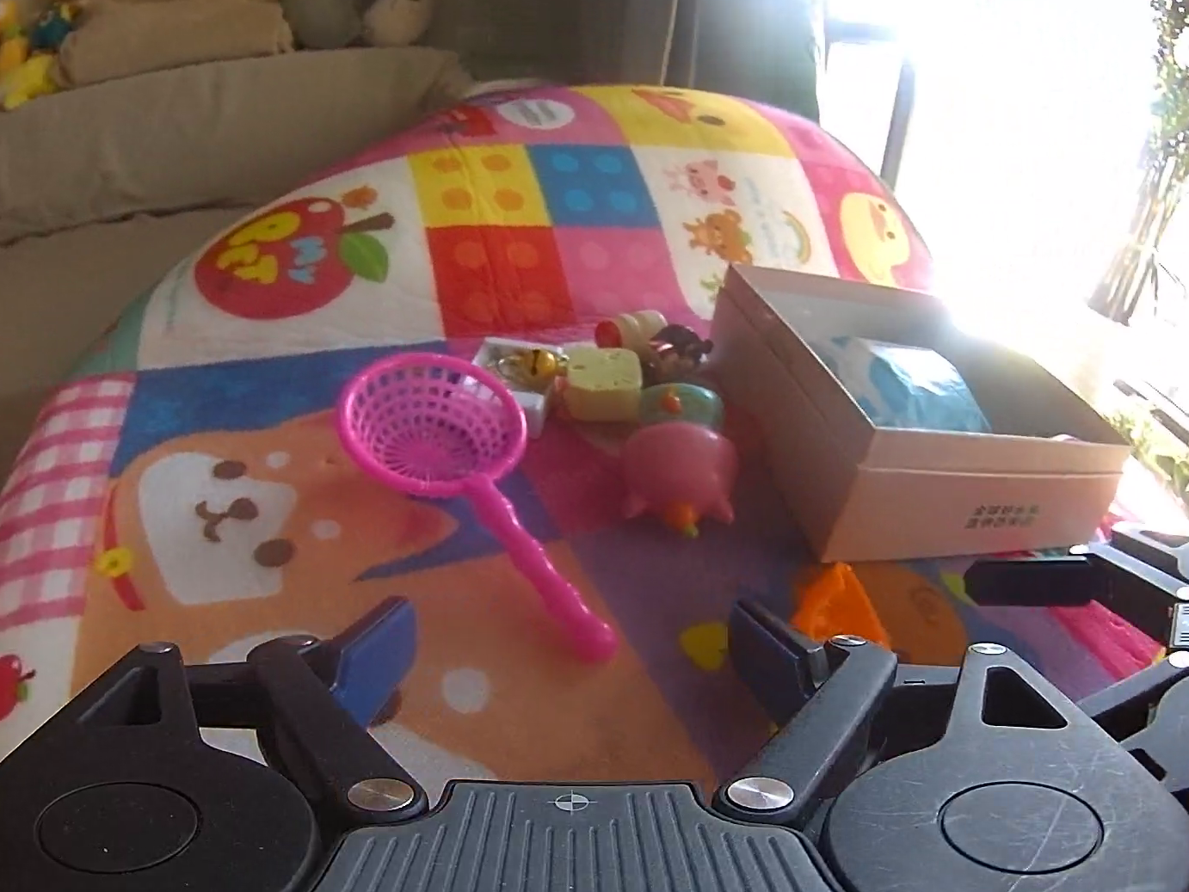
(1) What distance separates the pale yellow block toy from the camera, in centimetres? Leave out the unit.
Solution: 32.1
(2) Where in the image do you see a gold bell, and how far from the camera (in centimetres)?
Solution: column 520, row 365, 35.3 centimeters
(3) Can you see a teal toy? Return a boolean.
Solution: True
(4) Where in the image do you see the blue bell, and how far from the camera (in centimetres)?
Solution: Not in frame
